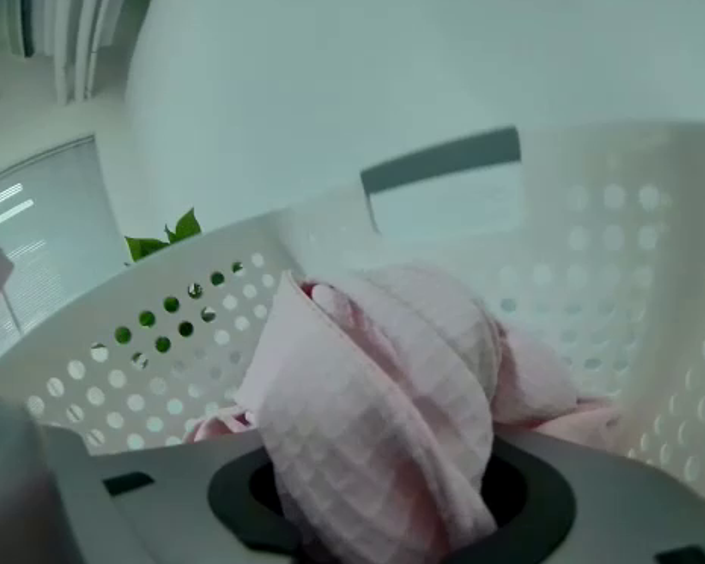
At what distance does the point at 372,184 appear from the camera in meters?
0.120

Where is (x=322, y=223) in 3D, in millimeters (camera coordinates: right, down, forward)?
(-20, -38, 149)

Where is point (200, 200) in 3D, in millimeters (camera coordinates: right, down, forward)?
(-590, -313, 808)

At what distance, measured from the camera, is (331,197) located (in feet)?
0.454

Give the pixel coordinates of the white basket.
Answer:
(692, 288)

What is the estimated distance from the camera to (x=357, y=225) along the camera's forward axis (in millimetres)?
137

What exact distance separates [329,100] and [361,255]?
15.77 inches

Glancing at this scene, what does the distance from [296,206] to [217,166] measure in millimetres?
718

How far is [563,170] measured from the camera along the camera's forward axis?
67 millimetres

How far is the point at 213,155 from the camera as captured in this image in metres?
0.653

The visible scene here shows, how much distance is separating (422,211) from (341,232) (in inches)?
2.12

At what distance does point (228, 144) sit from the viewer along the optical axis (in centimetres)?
59.2

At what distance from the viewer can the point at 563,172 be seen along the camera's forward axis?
0.067 m

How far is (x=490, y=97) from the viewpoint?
205mm
